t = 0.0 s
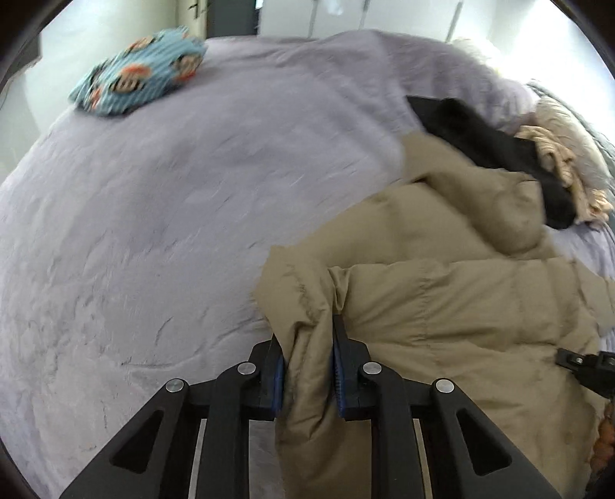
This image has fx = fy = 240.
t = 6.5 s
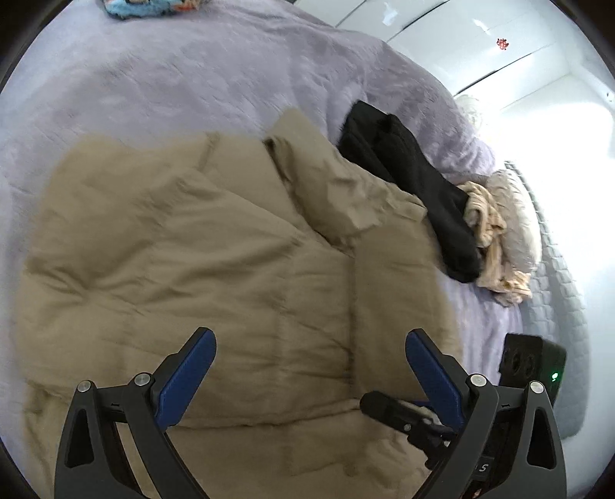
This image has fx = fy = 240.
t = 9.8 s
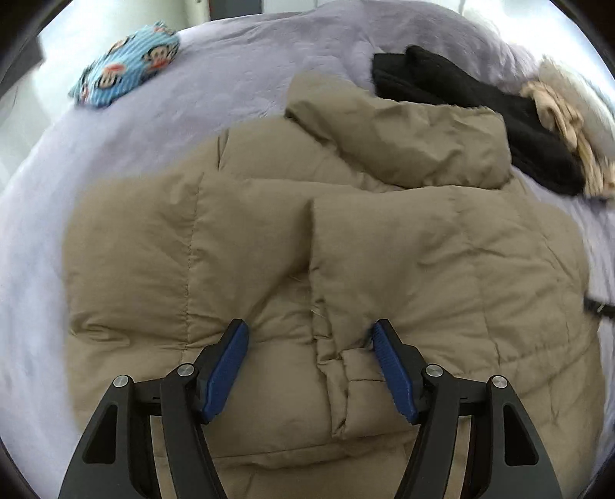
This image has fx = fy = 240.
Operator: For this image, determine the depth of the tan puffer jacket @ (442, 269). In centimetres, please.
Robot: I'd say 11.3 cm.
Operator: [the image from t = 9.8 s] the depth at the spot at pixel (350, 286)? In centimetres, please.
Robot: About 10.9 cm.
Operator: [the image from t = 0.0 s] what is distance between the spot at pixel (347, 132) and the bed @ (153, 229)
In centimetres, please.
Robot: I'd say 25.8 cm.
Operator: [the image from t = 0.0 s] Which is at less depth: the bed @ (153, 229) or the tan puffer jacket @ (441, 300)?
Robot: The tan puffer jacket is nearer.
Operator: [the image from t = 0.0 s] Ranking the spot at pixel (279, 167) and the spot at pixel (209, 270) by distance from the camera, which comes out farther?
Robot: The spot at pixel (279, 167).
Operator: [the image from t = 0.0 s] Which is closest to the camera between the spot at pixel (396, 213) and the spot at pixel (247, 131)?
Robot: The closer one is the spot at pixel (396, 213).
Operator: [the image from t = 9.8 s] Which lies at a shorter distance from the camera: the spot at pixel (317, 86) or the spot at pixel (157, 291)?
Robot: The spot at pixel (157, 291), I think.
